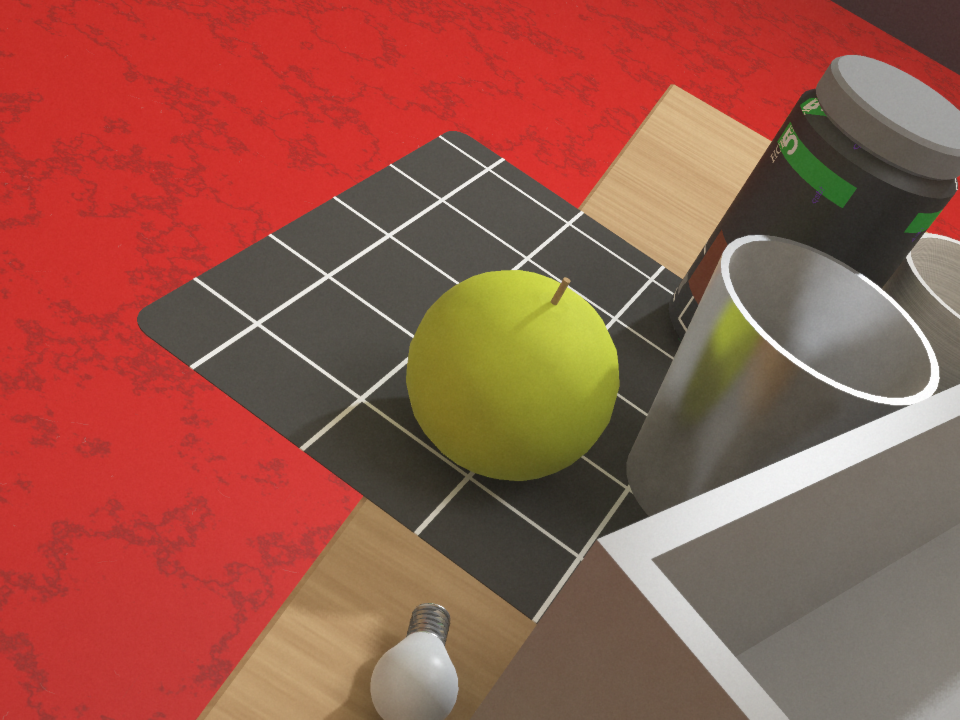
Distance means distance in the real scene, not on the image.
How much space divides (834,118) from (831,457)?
208 mm

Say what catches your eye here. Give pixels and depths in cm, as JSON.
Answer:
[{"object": "cup", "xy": [761, 389], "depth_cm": 41.1}]

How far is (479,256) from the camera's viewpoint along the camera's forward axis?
1.808 feet

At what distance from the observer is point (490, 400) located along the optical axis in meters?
0.404

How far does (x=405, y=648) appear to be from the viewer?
35.0 cm

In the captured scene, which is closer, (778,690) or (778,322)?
(778,690)

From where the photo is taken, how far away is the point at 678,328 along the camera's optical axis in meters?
0.558

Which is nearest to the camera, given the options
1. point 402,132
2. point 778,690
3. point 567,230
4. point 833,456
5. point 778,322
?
point 833,456

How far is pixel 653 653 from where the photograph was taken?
0.259 m

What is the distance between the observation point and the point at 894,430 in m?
0.345

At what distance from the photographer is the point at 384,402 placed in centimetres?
45.5

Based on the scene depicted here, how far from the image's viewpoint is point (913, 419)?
35.4cm

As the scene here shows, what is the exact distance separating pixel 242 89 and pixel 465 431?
1.667m

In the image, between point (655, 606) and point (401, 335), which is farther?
point (401, 335)

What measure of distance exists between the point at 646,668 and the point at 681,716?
0.039 feet

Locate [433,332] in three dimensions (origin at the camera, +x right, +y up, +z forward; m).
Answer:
(-0.015, 0.009, 0.419)

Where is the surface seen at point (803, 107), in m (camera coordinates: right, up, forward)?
(0.129, 0.101, 0.503)

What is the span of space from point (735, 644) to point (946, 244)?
25.1 cm
